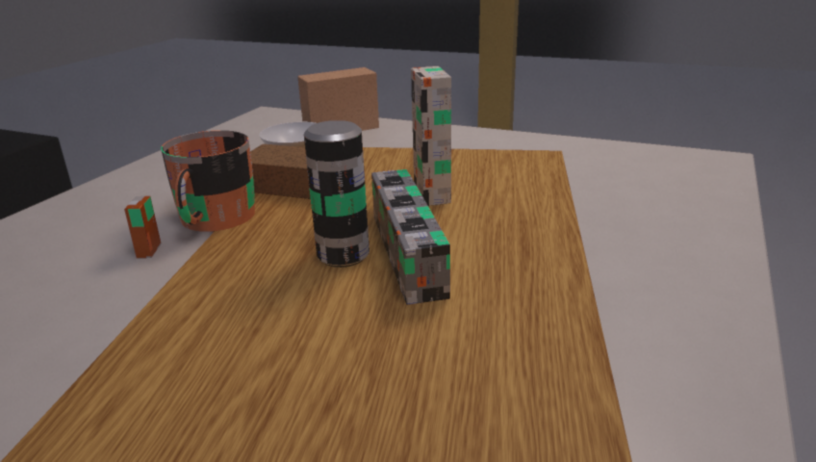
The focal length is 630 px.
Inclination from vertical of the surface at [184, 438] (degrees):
90
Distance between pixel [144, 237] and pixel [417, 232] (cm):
29
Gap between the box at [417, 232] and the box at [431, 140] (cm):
3
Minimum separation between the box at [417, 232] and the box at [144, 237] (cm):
23
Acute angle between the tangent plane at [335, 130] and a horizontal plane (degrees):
1
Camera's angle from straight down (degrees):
64
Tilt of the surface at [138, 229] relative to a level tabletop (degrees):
90
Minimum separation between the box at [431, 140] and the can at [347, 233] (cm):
12
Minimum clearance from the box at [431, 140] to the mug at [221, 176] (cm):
19
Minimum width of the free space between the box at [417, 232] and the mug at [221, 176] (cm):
14
